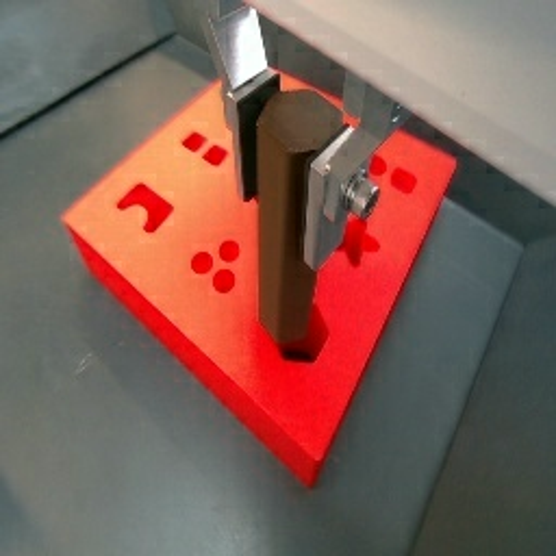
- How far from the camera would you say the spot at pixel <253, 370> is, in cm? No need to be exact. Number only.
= 20
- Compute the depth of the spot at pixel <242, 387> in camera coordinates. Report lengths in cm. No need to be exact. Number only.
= 19
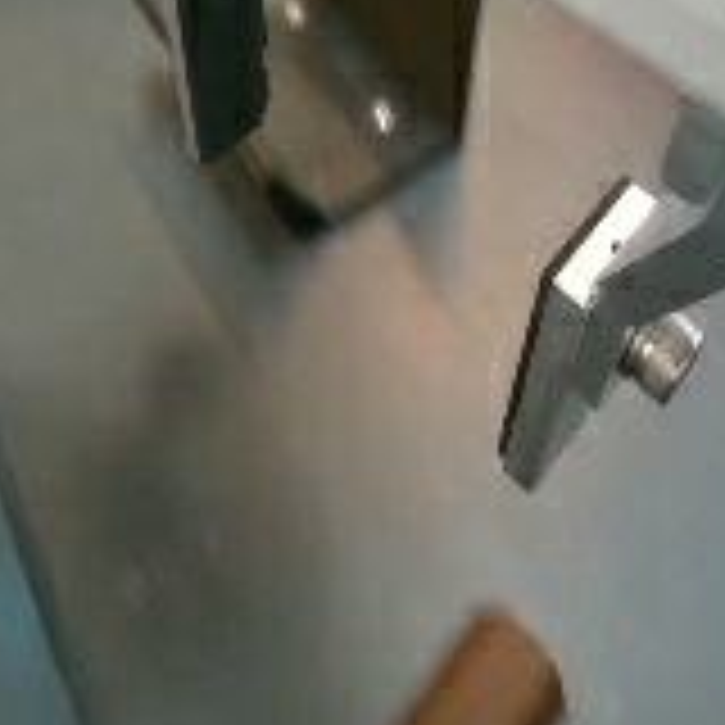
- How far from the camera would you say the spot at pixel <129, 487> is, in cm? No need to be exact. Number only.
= 24
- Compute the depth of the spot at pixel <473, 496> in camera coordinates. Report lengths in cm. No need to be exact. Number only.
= 25
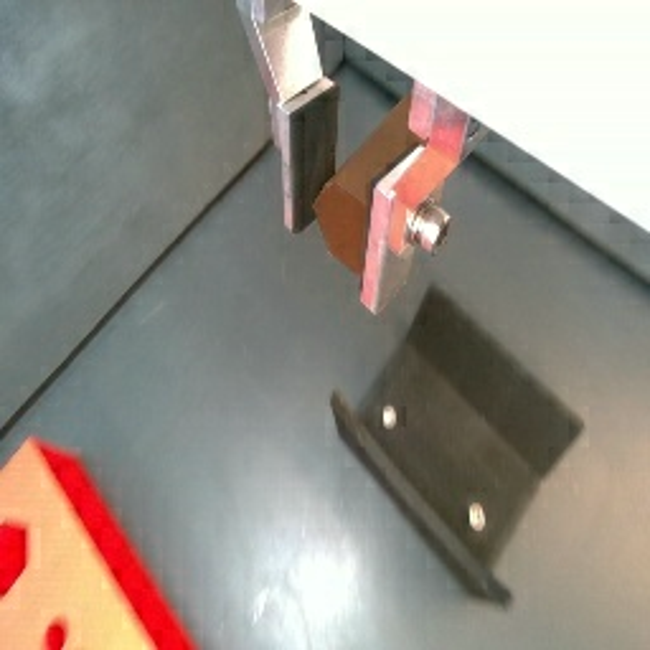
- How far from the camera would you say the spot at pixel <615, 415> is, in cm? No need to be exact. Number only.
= 28
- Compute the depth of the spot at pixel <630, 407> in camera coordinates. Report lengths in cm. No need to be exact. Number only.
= 28
